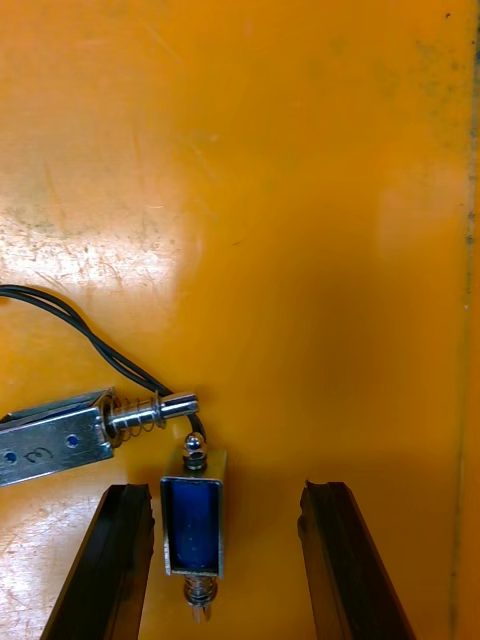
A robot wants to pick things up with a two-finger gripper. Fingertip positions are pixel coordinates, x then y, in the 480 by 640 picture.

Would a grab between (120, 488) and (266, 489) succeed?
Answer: Yes

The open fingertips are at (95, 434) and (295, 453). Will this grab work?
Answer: No

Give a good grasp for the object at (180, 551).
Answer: [[125, 485], [262, 486]]

